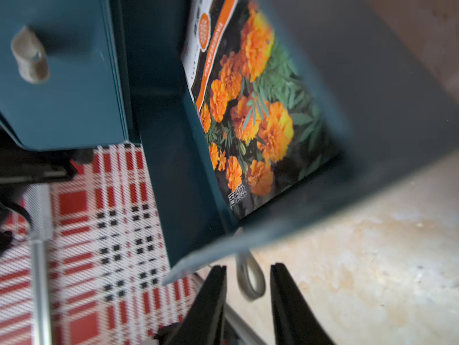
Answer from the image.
Q: Looking down the gripper's axis, how far ahead of the tips is the drawer handle near <27, 47>? Measure in inches.
A: Around 2.0 inches.
Q: How far is the drawer handle near <27, 47> laterally from where the fingertips are? Measure in inches.
A: 4.4 inches left.
